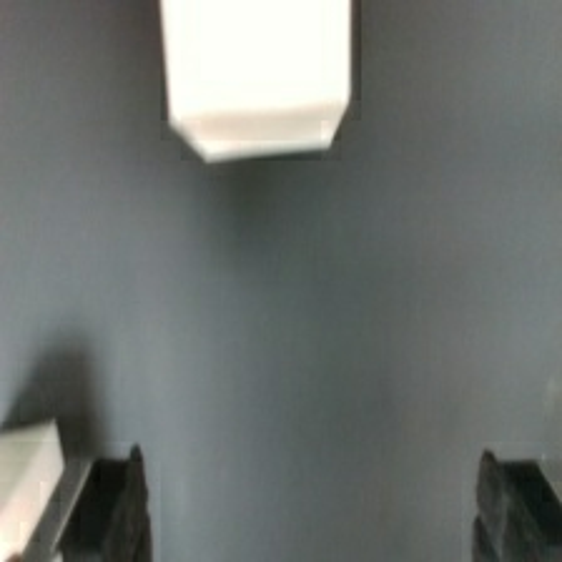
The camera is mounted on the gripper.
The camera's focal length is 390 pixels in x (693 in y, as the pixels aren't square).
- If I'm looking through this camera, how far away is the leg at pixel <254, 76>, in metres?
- 0.076 metres, roughly.
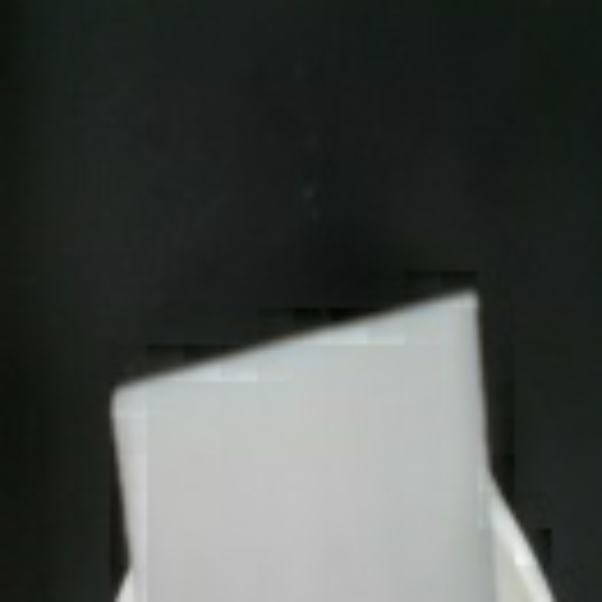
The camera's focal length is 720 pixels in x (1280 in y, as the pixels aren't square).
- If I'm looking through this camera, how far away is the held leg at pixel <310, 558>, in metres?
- 0.071 metres, roughly.
